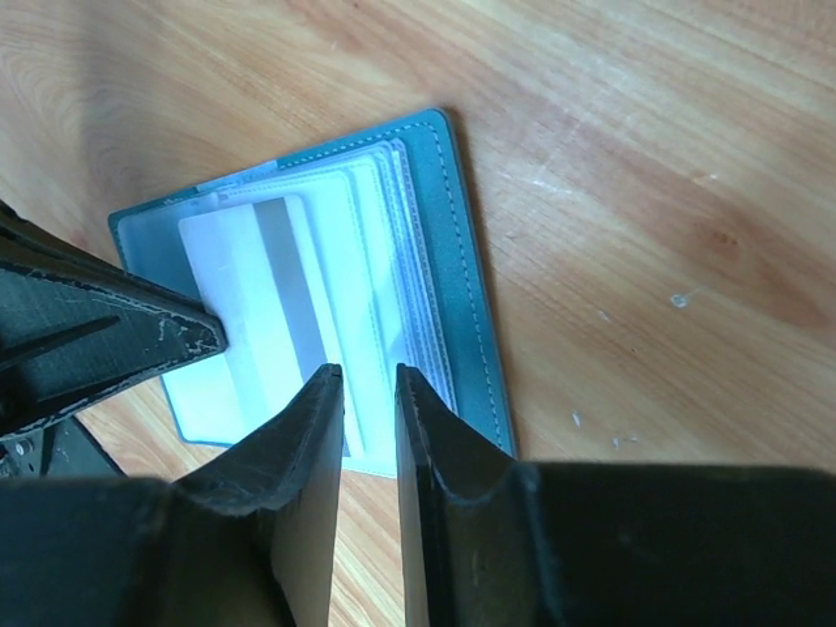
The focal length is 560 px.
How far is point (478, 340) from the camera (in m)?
0.150
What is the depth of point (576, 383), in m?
0.142
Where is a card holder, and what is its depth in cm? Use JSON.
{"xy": [318, 244], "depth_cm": 16.4}
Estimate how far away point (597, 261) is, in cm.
13.0
